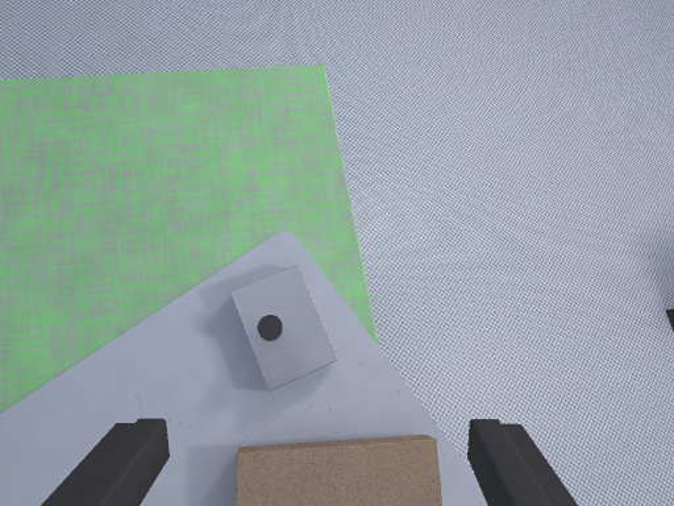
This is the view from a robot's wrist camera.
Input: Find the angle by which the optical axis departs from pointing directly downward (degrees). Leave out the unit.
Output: 17
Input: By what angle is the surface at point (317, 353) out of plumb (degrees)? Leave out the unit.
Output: 90
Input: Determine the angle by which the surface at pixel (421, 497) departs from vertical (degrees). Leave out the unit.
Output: 90
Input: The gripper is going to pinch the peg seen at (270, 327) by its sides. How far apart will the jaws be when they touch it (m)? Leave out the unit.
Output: 0.02
